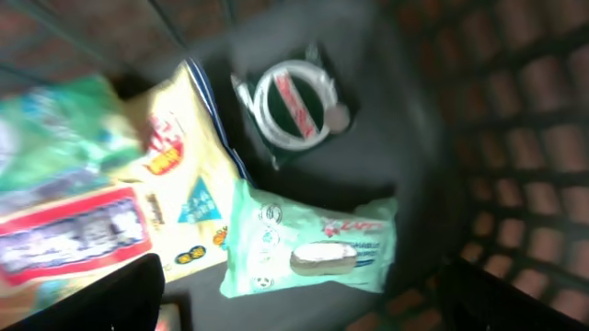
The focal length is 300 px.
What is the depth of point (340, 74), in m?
0.22
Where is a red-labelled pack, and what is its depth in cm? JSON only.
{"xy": [63, 233], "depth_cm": 16.3}
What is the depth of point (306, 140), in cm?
19.8
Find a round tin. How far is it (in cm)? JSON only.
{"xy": [290, 101], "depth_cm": 19.6}
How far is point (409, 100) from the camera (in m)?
0.23
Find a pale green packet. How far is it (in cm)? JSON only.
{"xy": [313, 248], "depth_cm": 19.3}
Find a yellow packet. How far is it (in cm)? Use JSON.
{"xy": [189, 184], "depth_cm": 18.4}
